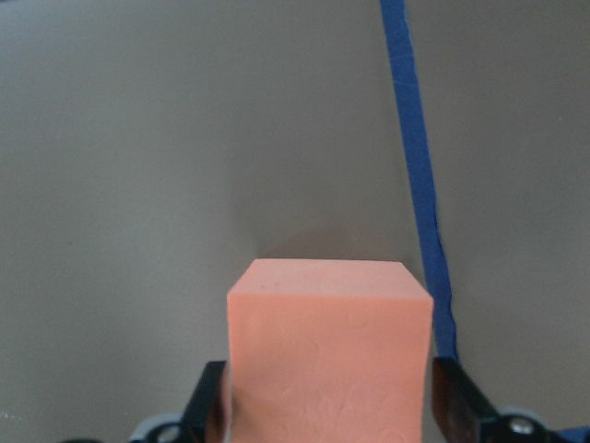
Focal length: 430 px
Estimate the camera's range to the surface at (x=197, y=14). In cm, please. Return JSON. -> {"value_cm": 17.7}
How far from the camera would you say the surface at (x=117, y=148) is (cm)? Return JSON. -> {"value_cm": 18.5}
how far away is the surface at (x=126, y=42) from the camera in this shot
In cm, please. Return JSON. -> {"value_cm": 18.0}
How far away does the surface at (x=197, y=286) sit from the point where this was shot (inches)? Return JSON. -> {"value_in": 7.5}
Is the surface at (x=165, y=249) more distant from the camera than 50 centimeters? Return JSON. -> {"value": false}
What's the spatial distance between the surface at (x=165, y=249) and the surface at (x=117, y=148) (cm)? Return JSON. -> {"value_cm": 4.8}
